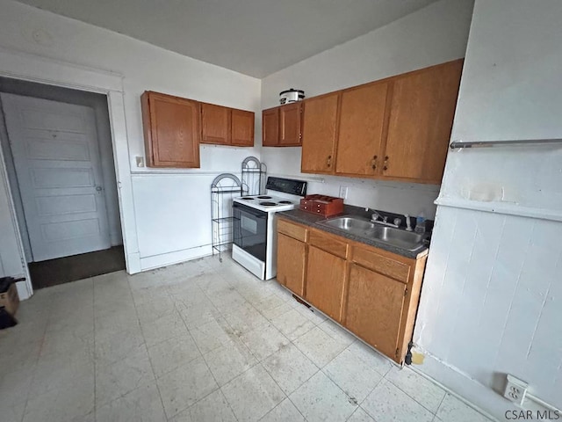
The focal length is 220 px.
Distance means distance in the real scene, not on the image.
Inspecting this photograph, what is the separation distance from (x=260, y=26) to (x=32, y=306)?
132 inches

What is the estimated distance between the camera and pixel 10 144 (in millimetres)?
2709

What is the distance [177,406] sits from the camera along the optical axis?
1316mm

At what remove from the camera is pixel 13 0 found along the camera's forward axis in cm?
183

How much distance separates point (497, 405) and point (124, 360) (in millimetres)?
2374

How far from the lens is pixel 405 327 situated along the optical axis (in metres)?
1.50

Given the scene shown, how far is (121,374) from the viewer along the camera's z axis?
149 centimetres

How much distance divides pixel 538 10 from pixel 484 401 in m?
2.07

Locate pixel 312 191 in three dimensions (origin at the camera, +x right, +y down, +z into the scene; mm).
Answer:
(388, -246, 2795)

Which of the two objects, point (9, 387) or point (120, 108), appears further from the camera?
point (120, 108)

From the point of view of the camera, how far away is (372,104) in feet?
5.84

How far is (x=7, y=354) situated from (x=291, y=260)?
2.22 metres

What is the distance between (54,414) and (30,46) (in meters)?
2.81

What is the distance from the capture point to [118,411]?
1276mm

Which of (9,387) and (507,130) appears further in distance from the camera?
(9,387)

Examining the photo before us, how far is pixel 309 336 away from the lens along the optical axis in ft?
6.21

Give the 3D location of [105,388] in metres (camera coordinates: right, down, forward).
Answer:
(-1.09, 1.10, 1.40)

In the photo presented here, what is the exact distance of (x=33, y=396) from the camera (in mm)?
1333

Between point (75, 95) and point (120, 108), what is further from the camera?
point (75, 95)

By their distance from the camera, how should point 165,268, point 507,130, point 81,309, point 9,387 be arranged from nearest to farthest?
point 507,130
point 9,387
point 81,309
point 165,268

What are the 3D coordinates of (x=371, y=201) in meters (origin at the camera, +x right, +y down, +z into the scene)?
(0.89, -0.09, 2.21)

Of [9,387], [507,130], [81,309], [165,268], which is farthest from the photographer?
[165,268]

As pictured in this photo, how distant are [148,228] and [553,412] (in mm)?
3544
